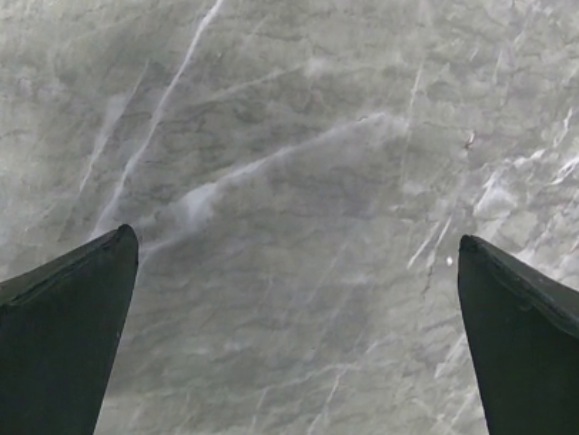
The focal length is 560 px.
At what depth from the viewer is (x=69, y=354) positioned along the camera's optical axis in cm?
11.4

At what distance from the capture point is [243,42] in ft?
0.63

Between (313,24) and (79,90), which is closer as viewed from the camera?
(79,90)

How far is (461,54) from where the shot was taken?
226mm

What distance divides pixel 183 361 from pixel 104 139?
3.56 inches

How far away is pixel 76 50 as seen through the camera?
0.575 ft

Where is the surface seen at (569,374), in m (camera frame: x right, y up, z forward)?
(0.042, -0.024, 0.083)

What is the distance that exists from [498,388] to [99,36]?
5.98 inches

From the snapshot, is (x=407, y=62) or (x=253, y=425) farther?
(x=253, y=425)

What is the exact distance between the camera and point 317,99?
0.21 meters

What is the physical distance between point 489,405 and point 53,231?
14.4cm

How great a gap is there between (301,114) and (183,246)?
0.214 ft

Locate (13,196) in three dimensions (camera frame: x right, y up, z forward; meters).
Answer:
(-0.088, 0.007, 0.182)

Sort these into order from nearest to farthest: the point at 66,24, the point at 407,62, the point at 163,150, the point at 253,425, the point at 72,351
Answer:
the point at 72,351, the point at 66,24, the point at 163,150, the point at 407,62, the point at 253,425

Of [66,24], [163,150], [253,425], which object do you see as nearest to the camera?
[66,24]

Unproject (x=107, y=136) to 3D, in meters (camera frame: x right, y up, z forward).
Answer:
(-0.060, 0.027, 0.186)

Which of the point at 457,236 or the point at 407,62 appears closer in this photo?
the point at 407,62

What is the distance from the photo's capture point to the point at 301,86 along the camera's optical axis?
0.20 m

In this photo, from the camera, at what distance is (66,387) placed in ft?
0.38

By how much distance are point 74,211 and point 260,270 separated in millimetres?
72

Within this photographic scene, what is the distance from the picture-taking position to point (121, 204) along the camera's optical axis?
0.639 ft

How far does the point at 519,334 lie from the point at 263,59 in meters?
0.13

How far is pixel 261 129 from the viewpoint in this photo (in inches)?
8.05
